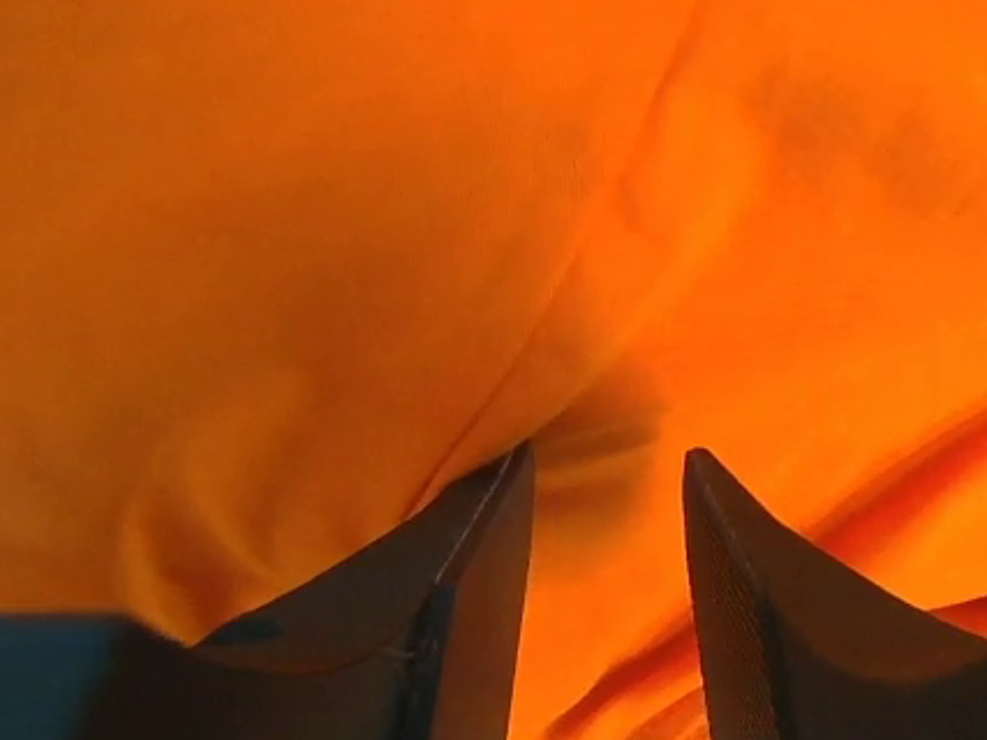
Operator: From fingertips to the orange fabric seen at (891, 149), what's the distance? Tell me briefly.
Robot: It's 0.066 meters.
